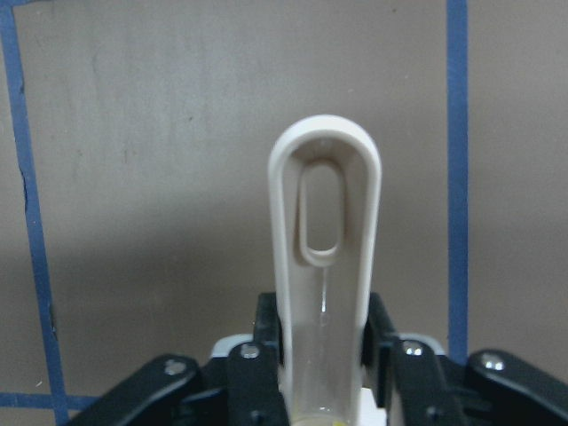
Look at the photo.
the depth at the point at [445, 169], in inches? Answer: 8.2 in
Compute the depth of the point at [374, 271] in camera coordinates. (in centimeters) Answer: 22.0 cm
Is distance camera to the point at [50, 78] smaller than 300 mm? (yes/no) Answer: yes
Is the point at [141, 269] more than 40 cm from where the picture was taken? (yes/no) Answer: no
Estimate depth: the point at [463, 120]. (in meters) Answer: 0.205 m
